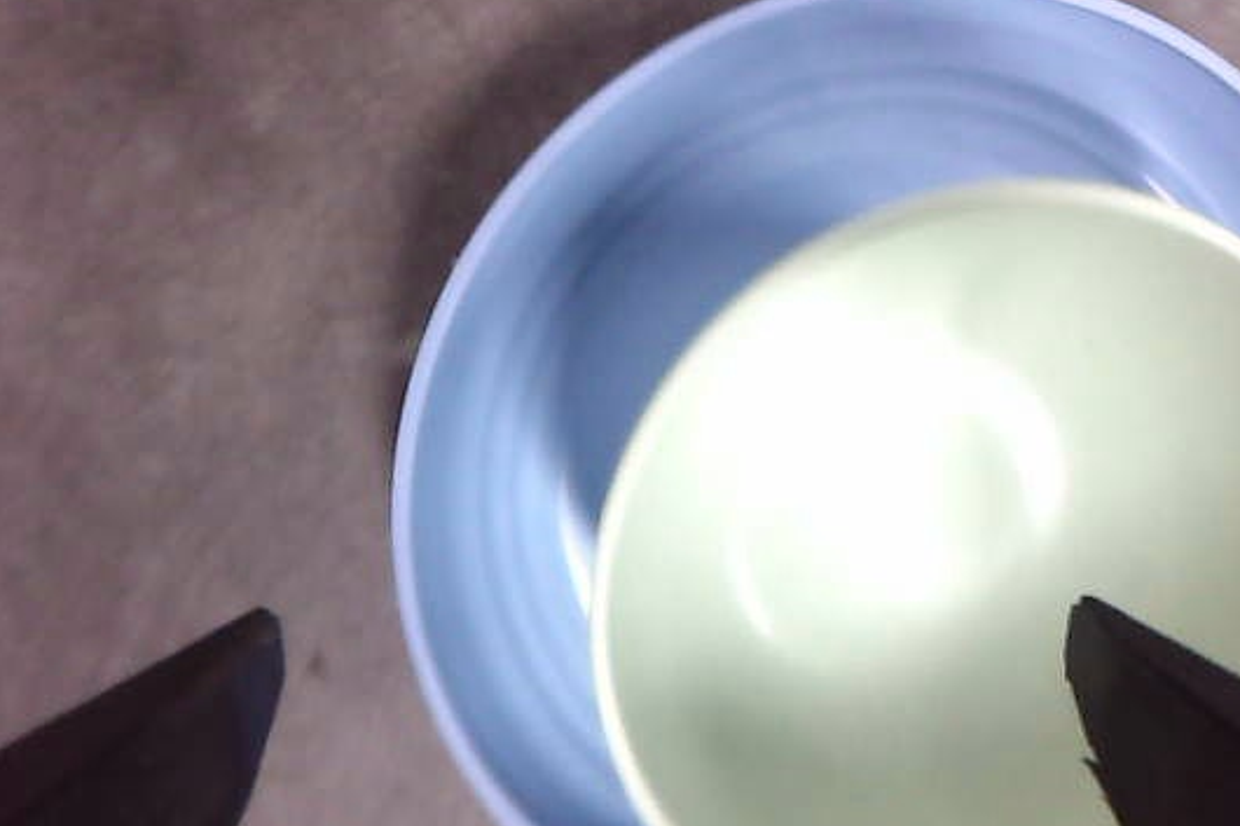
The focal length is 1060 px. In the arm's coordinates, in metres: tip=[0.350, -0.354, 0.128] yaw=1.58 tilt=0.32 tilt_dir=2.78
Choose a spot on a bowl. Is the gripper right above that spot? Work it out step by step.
Bowl: at (981, 565)
Where the gripper would land: (651, 542)
Gap right in the image ≈ 0.074 m
Gap up in the image ≈ -0.016 m
Image right, in the arm's axes = (cos(yaw), sin(yaw)) = (cos(1.58), sin(1.58)) = (-0.009, 1.000)
Image up, in the arm's axes = (-sin(yaw), cos(yaw)) = (-1.000, -0.009)
Move = gap right * image right + gap up * image up = 0.074 * (-0.009, 1.000) + (-0.016) * (-1.000, -0.009) = (0.015, 0.074) m
Goal = tip + move = (0.350, -0.354) + (0.015, 0.074) = (0.365, -0.280) m
Distance to move = sqrt(0.015^2 + 0.074^2) = 0.076 m
Lined up (within 0.02 m)? 0.076 >= 0.02, so no
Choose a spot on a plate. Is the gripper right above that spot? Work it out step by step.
Plate: at (522, 424)
Where the gripper would land: (651, 542)
Gap right in the image ≈ -0.021 m
Gap up in the image ≈ 0.016 m
Image right, in the arm's axes = (cos(yaw), sin(yaw)) = (cos(1.58), sin(1.58)) = (-0.009, 1.000)
Image up, in the arm's axes = (-sin(yaw), cos(yaw)) = (-1.000, -0.009)
Move = gap right * image right + gap up * image up = -0.021 * (-0.009, 1.000) + 0.016 * (-1.000, -0.009) = (-0.016, -0.021) m
Goal = tip + move = (0.350, -0.354) + (-0.016, -0.021) = (0.334, -0.375) m
Distance to move = sqrt((-0.016)^2 + (-0.021)^2) = 0.026 m
Lined up (within 0.02 m)? 0.026 >= 0.02, so no
